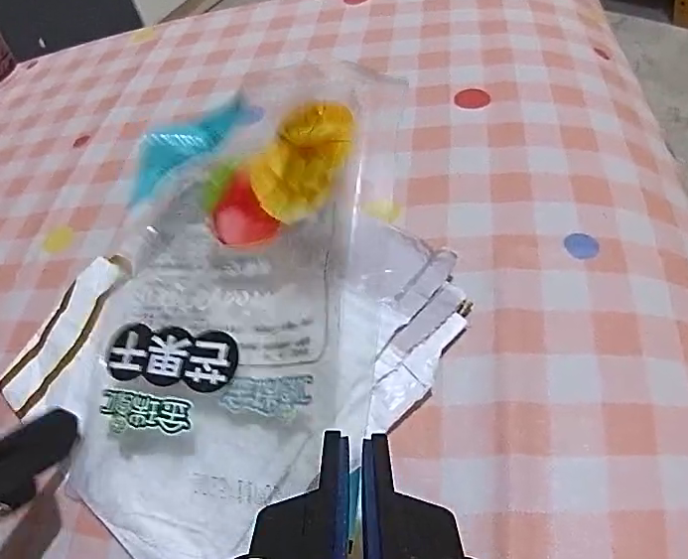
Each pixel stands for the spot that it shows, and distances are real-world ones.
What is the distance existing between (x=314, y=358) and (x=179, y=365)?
38 millimetres

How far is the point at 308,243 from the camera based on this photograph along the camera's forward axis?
167mm

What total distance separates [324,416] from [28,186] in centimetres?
21.3

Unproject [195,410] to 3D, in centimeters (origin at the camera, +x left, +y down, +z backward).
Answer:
(3.9, 3.4, -15.6)

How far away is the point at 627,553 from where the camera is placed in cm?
12.3

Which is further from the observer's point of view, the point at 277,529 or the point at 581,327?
the point at 581,327

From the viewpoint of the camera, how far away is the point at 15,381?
0.193 meters

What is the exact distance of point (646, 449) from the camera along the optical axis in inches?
5.50

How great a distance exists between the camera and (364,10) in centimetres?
31.5

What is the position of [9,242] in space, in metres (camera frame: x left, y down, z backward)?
(0.152, -0.018, -0.249)

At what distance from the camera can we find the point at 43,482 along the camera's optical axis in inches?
6.54

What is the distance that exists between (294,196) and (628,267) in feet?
0.345

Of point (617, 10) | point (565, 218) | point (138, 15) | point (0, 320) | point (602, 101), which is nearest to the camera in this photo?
point (565, 218)

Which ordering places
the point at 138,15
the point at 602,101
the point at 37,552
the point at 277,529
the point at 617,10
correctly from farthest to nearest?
the point at 138,15, the point at 617,10, the point at 602,101, the point at 37,552, the point at 277,529

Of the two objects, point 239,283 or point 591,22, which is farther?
point 591,22

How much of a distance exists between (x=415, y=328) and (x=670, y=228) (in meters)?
0.103

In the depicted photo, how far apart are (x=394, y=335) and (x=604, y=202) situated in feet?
0.298

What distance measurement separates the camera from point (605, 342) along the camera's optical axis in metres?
0.161

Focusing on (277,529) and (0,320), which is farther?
(0,320)

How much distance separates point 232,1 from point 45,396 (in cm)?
141.9

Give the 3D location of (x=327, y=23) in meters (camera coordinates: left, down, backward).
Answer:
(0.009, -0.139, -0.313)

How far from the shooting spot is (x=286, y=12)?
0.333 meters

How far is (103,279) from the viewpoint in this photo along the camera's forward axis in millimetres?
203
